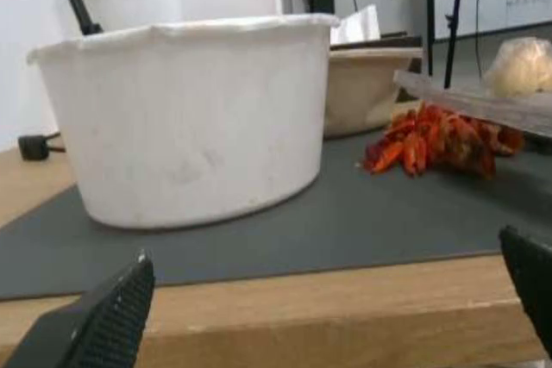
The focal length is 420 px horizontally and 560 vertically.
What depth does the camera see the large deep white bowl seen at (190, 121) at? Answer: Looks like 24.7 cm.
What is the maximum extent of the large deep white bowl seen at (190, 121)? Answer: Looks like 18.1 cm.
